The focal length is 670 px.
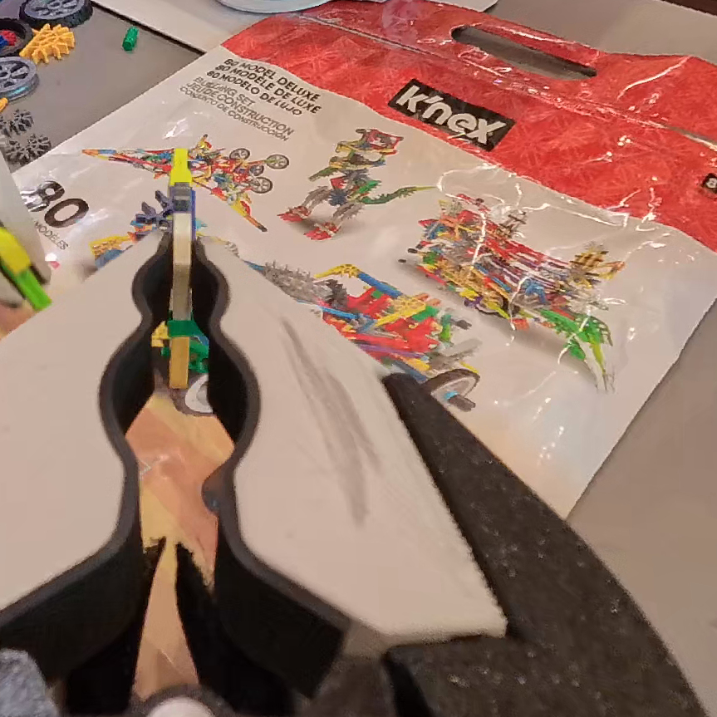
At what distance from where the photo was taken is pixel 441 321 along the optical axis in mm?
243

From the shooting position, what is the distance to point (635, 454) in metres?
0.227

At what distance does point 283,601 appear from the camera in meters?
0.071

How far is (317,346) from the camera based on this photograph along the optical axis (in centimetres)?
10.3

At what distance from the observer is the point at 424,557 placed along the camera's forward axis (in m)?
0.076

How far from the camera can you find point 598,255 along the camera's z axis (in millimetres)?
273

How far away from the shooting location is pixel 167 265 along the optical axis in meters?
0.119
